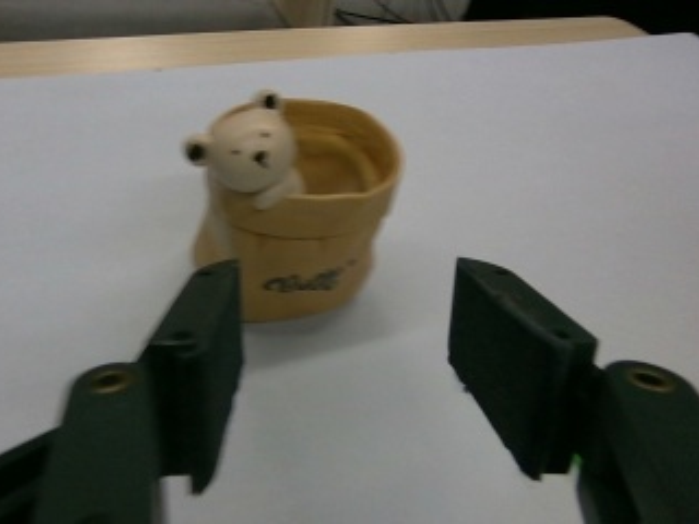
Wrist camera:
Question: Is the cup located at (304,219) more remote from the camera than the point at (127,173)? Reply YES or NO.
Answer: NO

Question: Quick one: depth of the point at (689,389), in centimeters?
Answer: 7 cm

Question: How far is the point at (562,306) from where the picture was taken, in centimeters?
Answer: 26 cm

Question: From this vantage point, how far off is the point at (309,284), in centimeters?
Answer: 20 cm

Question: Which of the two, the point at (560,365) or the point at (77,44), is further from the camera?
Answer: The point at (77,44)

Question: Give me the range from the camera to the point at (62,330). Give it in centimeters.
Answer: 19 cm

